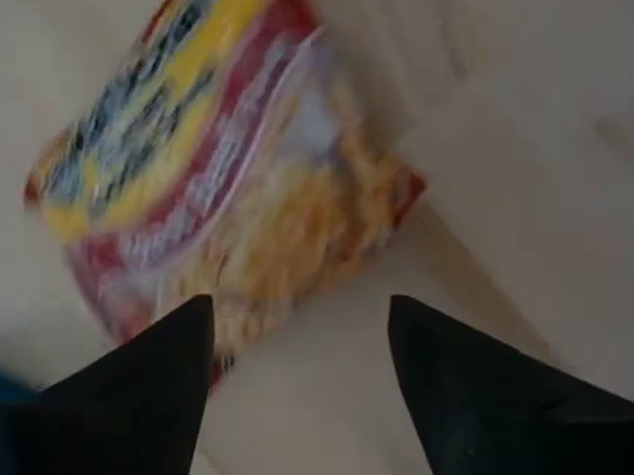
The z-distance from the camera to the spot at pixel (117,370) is 6 cm.
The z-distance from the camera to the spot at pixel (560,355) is 15 cm.
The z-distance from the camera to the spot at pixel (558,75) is 14 cm.
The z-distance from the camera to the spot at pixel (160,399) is 6 cm.
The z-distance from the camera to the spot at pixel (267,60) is 12 cm.
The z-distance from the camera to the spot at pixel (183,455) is 8 cm.
